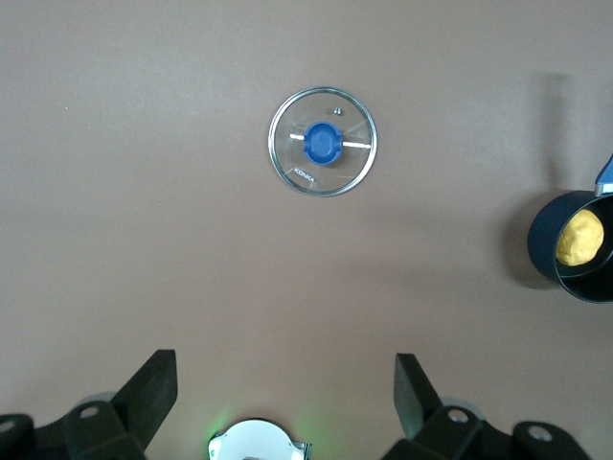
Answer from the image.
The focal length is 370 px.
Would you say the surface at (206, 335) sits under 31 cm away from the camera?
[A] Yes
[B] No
B
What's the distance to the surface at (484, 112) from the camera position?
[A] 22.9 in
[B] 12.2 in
A
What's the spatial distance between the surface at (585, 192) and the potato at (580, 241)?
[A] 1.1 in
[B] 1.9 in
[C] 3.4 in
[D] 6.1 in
C
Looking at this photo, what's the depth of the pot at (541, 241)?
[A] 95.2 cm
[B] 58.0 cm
B
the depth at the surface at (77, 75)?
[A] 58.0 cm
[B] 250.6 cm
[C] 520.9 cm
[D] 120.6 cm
A
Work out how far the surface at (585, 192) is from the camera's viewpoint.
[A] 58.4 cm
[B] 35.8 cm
A
